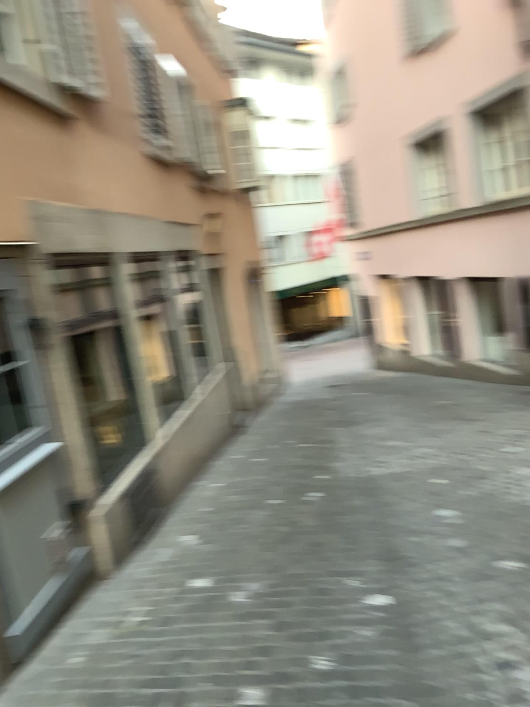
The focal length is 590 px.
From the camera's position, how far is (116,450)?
4.49 metres

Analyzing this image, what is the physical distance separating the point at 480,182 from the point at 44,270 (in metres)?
2.68

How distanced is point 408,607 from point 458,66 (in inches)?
126

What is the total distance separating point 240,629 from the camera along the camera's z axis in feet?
9.60

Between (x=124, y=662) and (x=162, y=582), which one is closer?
(x=124, y=662)

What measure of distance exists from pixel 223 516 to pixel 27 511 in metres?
1.92

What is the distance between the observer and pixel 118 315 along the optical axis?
4828 millimetres

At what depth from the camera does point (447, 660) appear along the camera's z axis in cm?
248

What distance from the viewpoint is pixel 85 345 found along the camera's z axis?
4.17m

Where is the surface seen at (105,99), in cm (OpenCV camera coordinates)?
(-134, -209, 490)

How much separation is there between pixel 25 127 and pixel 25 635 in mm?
2858

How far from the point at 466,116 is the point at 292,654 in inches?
123

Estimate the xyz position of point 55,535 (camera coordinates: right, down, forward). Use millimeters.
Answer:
(-1174, 1026, 3283)

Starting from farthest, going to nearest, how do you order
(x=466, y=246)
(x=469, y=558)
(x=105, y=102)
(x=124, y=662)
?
(x=105, y=102), (x=466, y=246), (x=469, y=558), (x=124, y=662)

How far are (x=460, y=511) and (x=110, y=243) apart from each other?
333 centimetres

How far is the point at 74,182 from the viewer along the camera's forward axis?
4203 millimetres

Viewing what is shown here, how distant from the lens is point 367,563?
11.5 feet

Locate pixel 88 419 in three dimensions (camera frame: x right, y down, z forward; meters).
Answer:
(-1.22, 0.47, 4.05)

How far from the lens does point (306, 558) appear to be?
3.69 meters

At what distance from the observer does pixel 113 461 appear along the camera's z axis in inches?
172

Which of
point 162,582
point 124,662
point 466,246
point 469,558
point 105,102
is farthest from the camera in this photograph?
point 105,102

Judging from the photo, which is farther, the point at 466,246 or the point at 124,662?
the point at 466,246
